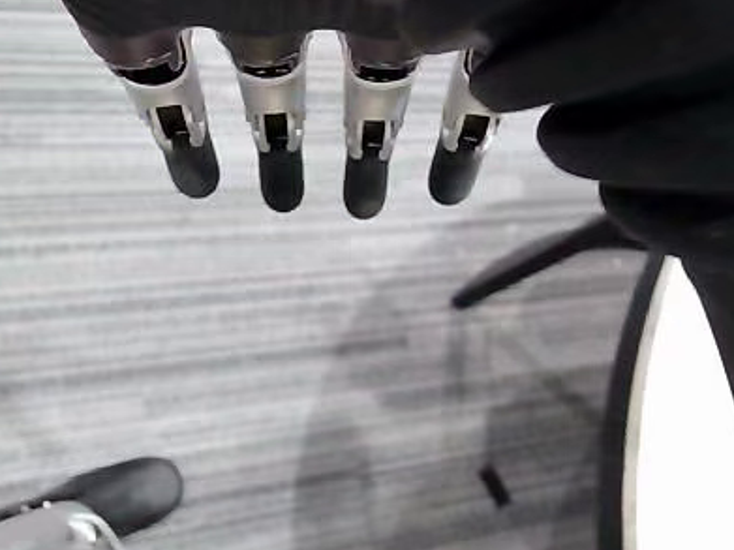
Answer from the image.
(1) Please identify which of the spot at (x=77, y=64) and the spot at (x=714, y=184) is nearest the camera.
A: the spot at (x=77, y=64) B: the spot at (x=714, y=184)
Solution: B
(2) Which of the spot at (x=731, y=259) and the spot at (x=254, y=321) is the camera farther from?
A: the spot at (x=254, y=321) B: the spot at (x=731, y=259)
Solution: A
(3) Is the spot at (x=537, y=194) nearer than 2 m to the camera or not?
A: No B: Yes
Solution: B
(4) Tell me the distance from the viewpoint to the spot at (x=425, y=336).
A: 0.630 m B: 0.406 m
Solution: A
